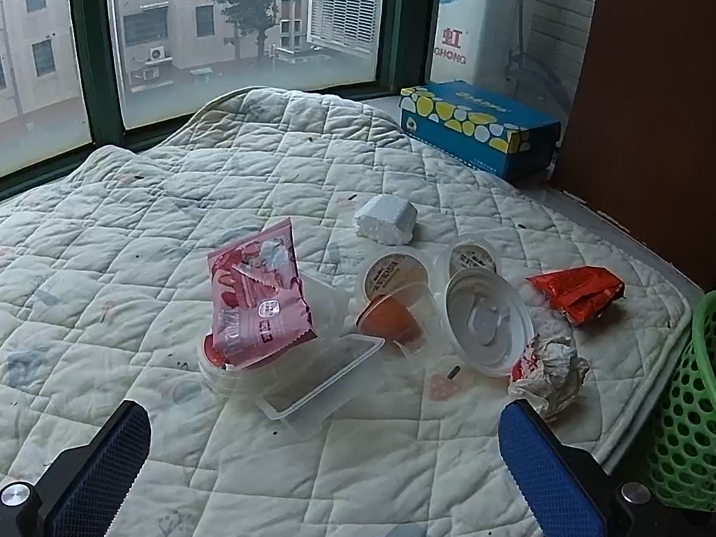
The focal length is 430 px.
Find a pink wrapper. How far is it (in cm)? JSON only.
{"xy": [260, 314], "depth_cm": 29.7}
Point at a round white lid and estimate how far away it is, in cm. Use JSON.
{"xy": [486, 317], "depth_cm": 34.2}
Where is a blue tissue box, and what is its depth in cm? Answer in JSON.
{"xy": [482, 128], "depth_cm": 54.6}
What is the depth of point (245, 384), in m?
0.294
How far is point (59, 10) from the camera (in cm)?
46.2
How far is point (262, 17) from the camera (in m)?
0.670
